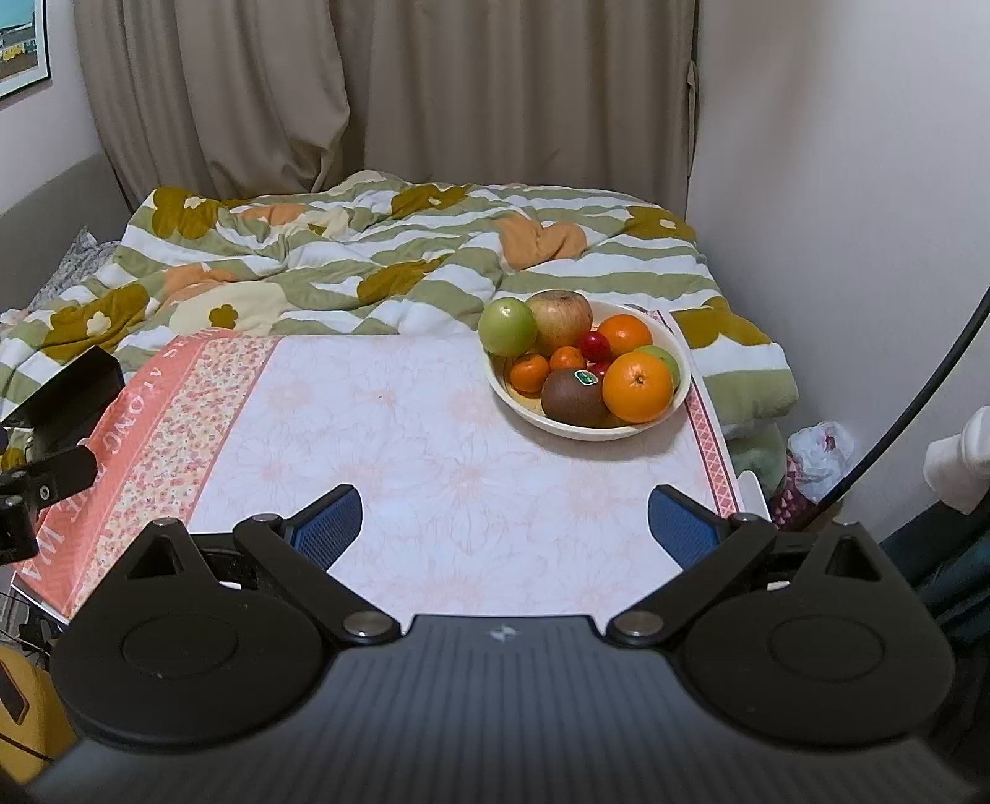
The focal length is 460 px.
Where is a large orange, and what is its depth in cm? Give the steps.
Pixel: (637, 386)
Endpoints: (606, 372), (670, 403)
Apparent size = √((670 − 606)² + (403 − 372)²) = 71 px
Actual size ≈ 5.7 cm
Depth = focal length × actual size ÷ apparent size = 460 × 5.7 ÷ 71 = 36.9 cm
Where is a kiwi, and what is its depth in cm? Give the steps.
Pixel: (572, 394)
Endpoints: (541, 395), (602, 399)
Apparent size = √((602 − 541)² + (399 − 395)²) = 61 px
Actual size ≈ 5.2 cm
Depth = focal length × actual size ÷ apparent size = 460 × 5.2 ÷ 61 = 39.2 cm
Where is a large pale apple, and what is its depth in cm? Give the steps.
Pixel: (562, 313)
Endpoints: (555, 290), (566, 345)
Apparent size = √((566 − 555)² + (345 − 290)²) = 56 px
Actual size ≈ 5.6 cm
Depth = focal length × actual size ÷ apparent size = 460 × 5.6 ÷ 56 = 46.0 cm
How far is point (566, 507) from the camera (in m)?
0.350
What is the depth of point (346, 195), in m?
1.267
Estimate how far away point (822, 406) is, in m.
0.760
